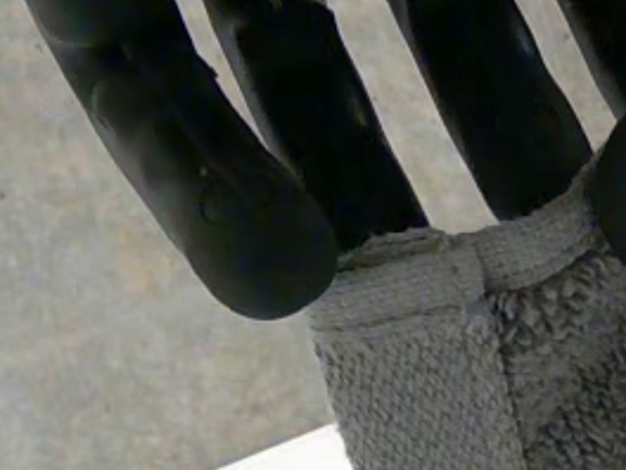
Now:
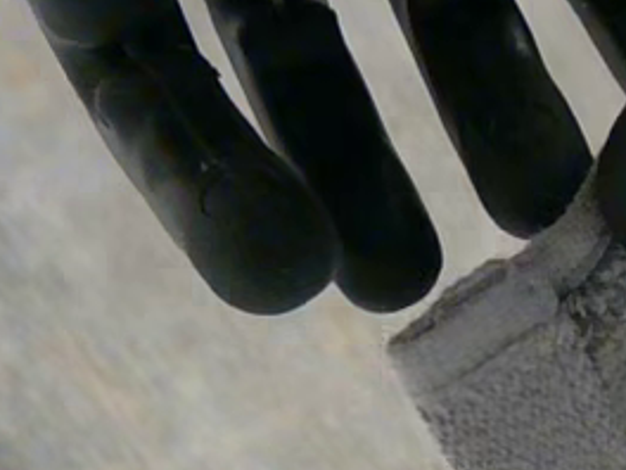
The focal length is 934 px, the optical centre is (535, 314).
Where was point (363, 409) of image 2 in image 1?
[154, 355]
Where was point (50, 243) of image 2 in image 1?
out of view
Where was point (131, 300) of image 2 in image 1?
out of view
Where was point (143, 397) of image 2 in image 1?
out of view
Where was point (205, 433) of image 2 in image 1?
out of view
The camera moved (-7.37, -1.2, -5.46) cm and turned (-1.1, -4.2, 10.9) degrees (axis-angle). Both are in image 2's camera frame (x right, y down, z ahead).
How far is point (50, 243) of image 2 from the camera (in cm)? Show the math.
Same point in image 1: out of view, so can't triangulate
Depth by eye ≈ 63.1 cm
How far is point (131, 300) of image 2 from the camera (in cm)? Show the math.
Same point in image 1: out of view, so can't triangulate
Depth by eye ≈ 64.8 cm
